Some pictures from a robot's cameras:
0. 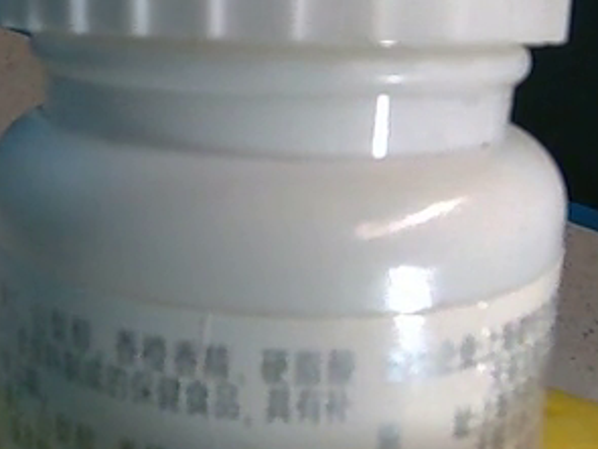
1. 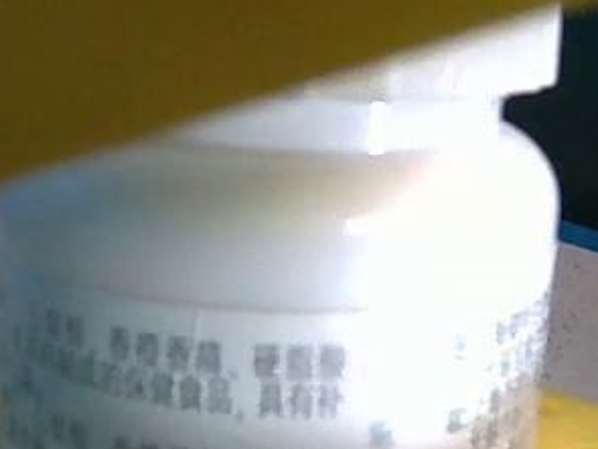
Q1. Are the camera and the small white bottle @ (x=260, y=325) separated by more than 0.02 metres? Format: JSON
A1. {"value": true}

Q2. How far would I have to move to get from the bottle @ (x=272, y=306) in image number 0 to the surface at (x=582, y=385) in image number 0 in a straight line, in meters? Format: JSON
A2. {"value_m": 0.469}

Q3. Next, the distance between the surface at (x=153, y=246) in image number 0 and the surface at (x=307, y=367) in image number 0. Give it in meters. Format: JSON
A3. {"value_m": 0.010}

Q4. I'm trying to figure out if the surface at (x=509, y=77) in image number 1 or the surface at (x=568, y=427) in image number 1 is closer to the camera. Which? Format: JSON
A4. {"value": "surface at (x=509, y=77) in image number 1"}

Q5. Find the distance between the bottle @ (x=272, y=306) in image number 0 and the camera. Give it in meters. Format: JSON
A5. {"value_m": 0.043}

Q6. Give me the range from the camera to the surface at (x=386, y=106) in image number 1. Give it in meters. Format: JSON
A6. {"value_m": 0.052}

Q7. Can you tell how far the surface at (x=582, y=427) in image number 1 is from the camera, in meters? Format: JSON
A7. {"value_m": 0.081}

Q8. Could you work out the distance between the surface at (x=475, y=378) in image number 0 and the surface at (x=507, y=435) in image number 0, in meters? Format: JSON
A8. {"value_m": 0.006}

